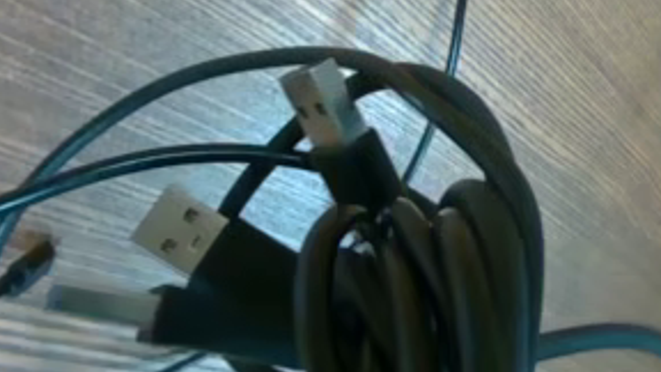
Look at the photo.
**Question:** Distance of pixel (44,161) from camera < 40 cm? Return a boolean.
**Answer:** true

